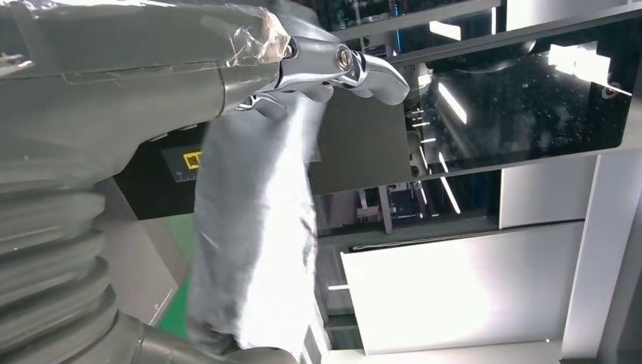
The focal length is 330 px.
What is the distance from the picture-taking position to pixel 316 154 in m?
0.384

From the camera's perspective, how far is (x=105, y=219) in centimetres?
42.0
